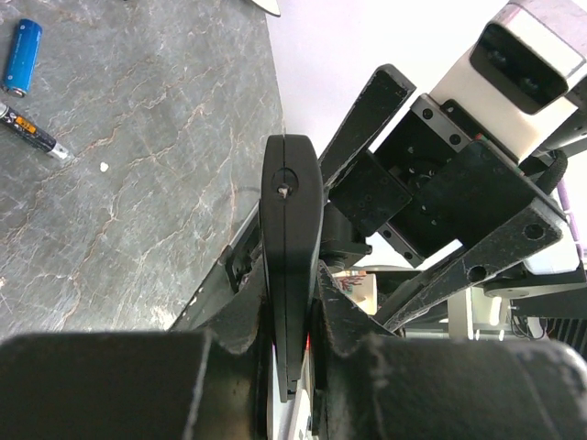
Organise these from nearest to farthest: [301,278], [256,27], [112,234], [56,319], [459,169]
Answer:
[301,278] → [459,169] → [56,319] → [112,234] → [256,27]

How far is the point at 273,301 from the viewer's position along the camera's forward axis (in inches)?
3.35

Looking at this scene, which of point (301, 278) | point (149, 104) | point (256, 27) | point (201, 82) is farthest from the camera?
point (256, 27)

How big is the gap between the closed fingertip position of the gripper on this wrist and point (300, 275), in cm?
7.2

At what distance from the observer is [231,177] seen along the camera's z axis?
17.72 inches

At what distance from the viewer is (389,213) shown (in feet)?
0.744

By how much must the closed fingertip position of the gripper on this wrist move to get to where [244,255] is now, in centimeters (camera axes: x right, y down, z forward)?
(-6.6, 2.4, 30.2)

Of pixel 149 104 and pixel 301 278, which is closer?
pixel 301 278

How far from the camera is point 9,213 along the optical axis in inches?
7.34

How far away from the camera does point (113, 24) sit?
263 mm

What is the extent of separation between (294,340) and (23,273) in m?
0.175

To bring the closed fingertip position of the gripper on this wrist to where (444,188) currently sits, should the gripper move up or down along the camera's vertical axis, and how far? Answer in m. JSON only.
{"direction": "up", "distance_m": 0.037}

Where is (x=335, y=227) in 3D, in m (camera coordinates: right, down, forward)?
(0.044, 0.009, 0.446)

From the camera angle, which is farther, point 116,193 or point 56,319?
point 116,193

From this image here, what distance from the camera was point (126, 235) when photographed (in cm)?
26.8

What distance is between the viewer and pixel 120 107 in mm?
268

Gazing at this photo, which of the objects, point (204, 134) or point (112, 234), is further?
point (204, 134)

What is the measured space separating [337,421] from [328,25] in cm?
67.2

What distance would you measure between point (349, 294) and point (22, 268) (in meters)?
0.660

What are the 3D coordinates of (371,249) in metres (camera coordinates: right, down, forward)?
(0.091, 0.037, 0.456)

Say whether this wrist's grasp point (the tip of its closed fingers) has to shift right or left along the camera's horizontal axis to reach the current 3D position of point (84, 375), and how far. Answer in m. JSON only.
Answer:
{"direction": "left", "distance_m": 0.016}

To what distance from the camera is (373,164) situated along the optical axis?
0.715 ft

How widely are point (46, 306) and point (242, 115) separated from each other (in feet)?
1.158

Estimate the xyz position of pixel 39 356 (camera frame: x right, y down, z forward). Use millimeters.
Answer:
(-24, 12, 32)

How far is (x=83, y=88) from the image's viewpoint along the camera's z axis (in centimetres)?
23.5

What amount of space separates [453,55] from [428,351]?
0.703m

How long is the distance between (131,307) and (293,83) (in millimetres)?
533
